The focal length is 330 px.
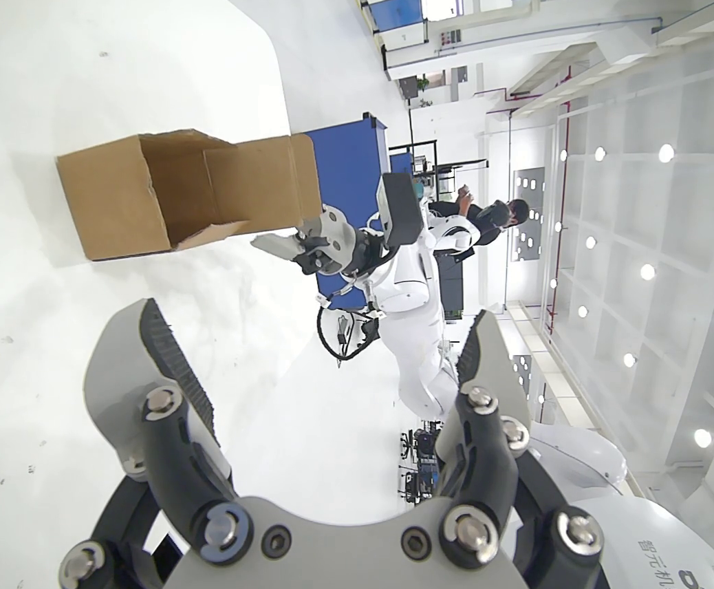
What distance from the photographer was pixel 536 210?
7263 mm

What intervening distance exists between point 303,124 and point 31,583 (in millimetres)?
3026

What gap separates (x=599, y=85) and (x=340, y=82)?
5.66 metres

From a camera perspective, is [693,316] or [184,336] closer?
[184,336]

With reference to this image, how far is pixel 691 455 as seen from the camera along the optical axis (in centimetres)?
478.7

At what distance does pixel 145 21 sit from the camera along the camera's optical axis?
0.34 meters

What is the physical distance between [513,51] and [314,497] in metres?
7.26

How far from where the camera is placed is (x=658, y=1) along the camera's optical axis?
4.36m

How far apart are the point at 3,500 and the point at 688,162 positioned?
6829mm

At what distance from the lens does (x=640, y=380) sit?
5.58 m

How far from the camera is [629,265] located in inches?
227.13

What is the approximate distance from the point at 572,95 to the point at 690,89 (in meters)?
2.85

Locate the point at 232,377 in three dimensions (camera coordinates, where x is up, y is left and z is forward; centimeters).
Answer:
(-11.3, 17.0, 43.6)

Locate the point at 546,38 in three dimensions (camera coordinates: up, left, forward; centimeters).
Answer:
(408.4, -301.6, 525.9)

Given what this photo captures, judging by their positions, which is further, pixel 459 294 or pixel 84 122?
pixel 459 294

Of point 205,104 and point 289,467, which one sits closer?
point 205,104

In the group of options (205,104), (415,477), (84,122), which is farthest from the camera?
(415,477)

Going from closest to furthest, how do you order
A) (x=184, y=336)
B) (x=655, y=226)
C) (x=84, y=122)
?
(x=84, y=122), (x=184, y=336), (x=655, y=226)

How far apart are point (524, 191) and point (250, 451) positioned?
7561 millimetres

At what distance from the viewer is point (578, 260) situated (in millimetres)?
7029

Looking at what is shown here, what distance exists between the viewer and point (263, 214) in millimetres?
324

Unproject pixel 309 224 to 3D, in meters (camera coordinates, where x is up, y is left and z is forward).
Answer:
(0.076, 0.052, 0.366)

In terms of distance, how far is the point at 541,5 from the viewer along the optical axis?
5.14 m
